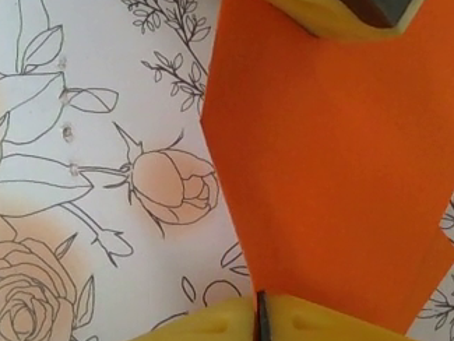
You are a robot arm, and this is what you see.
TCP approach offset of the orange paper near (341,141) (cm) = 3.5
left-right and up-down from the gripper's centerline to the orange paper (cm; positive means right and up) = 1.8, 1.6
